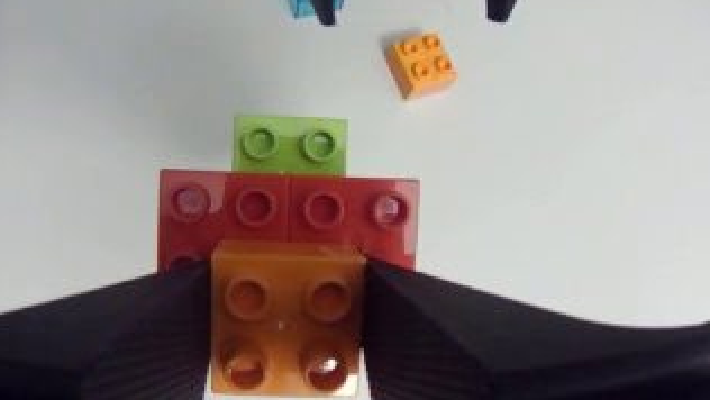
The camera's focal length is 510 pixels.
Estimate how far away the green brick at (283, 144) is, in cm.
14.4
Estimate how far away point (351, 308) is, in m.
0.102
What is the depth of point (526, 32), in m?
0.335
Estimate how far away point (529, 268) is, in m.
0.274
